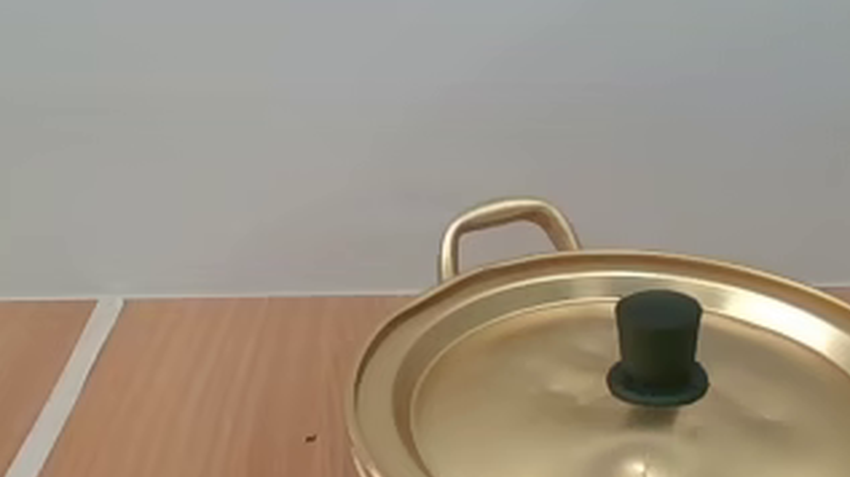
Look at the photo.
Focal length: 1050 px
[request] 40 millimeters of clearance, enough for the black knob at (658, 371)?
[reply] yes
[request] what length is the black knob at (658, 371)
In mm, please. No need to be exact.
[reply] about 31 millimeters
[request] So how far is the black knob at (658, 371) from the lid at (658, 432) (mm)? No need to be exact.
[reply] about 18 millimeters
